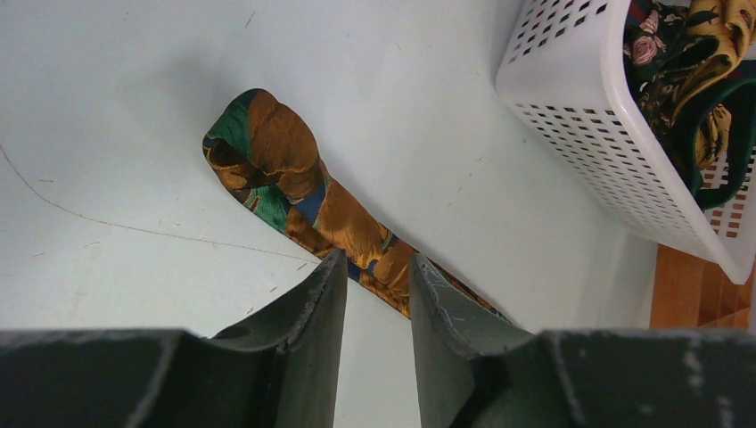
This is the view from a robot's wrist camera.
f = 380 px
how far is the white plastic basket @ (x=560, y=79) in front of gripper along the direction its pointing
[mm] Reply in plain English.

125 millimeters forward.

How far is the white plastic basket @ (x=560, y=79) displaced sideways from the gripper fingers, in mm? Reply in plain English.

110 millimeters to the right, more or less.

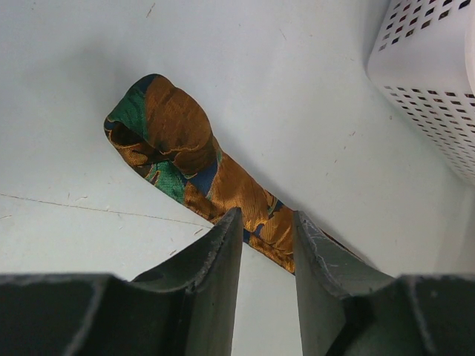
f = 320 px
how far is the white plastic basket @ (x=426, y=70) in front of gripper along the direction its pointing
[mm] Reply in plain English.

113 millimeters forward.

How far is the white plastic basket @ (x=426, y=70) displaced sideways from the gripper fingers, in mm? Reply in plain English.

109 millimeters to the right, more or less.

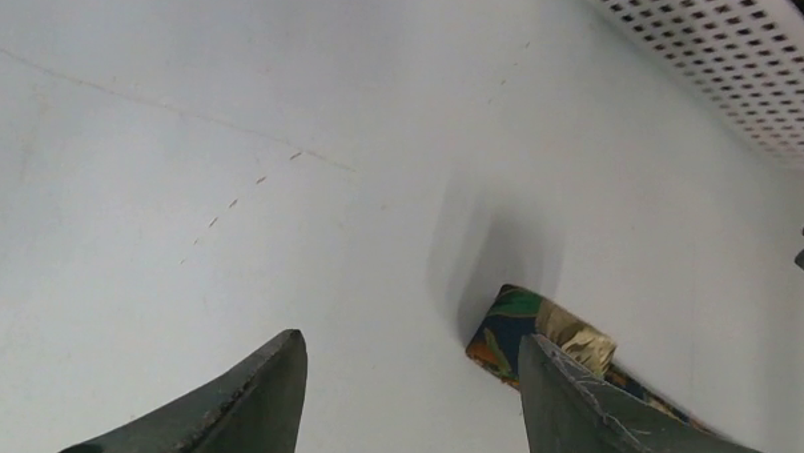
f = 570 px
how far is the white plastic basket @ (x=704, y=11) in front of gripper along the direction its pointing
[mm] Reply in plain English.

213 millimeters forward.

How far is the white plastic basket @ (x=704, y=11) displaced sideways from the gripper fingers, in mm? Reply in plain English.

153 millimeters to the right, more or less.

